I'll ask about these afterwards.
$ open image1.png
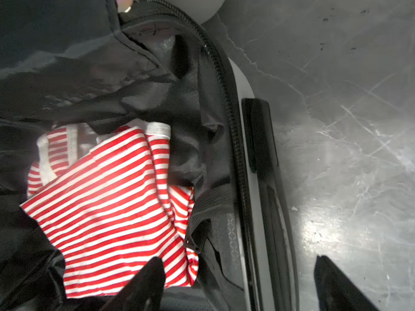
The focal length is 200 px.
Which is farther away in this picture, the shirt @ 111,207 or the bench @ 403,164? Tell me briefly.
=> Probably the shirt.
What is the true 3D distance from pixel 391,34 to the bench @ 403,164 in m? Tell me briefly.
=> Just about 0.101 metres.
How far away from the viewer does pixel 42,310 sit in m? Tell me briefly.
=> Estimated at 0.288 metres.
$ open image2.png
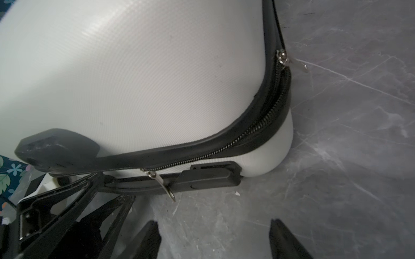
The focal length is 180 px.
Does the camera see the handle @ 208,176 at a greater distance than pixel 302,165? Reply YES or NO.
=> NO
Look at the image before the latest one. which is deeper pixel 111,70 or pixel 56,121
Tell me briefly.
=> Pixel 56,121, it's more distant.
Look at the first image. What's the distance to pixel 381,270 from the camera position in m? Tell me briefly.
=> It's roughly 0.167 metres from the lens.
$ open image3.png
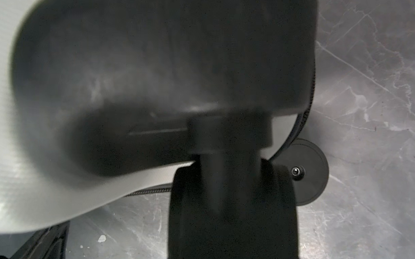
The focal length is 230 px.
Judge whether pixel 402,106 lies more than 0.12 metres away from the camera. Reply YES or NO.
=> YES
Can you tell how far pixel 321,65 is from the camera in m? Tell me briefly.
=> Roughly 0.227 metres.
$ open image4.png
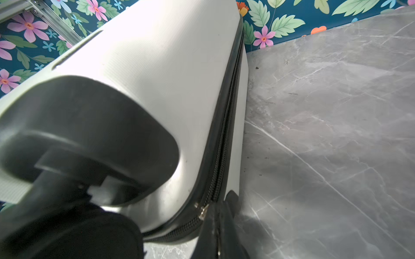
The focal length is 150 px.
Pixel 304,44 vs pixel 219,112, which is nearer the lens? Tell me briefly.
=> Pixel 219,112 is closest.
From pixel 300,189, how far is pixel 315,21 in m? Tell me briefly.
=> Estimated: 0.381 metres.
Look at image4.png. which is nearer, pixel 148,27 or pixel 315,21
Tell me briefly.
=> Pixel 148,27 is in front.
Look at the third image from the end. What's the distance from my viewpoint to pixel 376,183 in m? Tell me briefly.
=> It's roughly 0.157 metres from the lens.
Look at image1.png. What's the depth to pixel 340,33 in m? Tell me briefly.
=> Roughly 0.157 metres from the viewpoint.
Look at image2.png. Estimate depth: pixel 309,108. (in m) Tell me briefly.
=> 0.220 metres from the camera.
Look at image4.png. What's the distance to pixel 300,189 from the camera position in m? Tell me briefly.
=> That's 0.182 metres.
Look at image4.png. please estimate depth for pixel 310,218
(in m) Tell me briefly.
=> Around 0.163 metres.
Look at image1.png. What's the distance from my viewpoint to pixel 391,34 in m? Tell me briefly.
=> About 0.141 metres from the camera.
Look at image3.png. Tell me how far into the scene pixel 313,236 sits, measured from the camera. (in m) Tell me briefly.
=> Somewhere near 0.233 metres.
